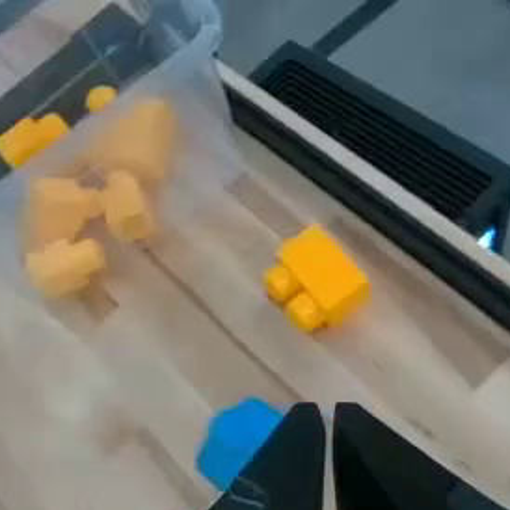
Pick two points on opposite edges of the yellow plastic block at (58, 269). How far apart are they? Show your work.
Actual size ≈ 5.8 cm
Endpoints: (32, 280), (101, 252)
Apparent size = sqrt((101 - 32)^2 + (280 - 252)^2) = 74 px
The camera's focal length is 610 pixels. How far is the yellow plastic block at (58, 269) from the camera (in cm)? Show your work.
Distance = focal length * actual size / apparent size = 610 * 5.8 / 74 = 47.8 cm
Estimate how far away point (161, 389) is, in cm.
45.8
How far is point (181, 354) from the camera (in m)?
0.466
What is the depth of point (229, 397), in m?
0.444
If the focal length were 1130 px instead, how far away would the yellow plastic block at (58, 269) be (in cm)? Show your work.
Distance = focal length * actual size / apparent size = 1130 * 5.8 / 74 = 88.6 cm
